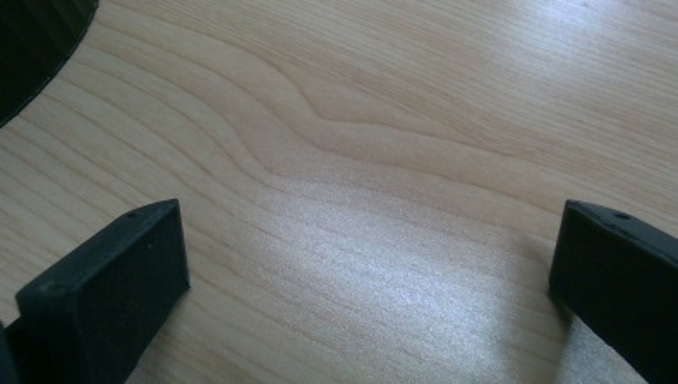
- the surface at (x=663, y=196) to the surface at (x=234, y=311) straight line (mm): 133
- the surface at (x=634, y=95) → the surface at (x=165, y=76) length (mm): 165
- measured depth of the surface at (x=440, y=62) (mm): 135
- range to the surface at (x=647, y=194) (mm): 116
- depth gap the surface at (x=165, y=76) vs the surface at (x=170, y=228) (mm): 53
